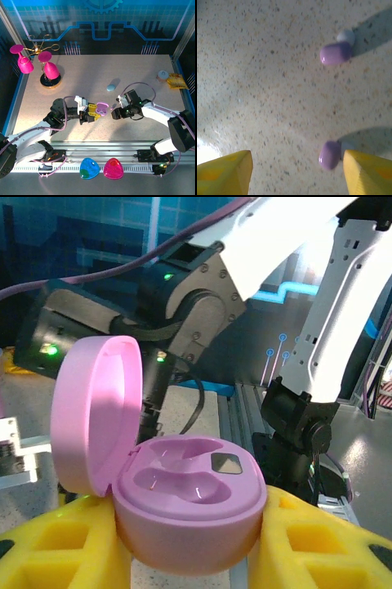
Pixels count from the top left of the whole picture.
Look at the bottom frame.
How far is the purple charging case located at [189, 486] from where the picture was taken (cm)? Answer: 8.4 centimetres
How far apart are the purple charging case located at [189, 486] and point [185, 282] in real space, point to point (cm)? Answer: 18.0 centimetres
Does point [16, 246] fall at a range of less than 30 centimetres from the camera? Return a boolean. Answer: False
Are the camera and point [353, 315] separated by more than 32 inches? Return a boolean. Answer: False
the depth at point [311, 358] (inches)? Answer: 14.8 inches
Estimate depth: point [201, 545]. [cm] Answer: 7.2 centimetres
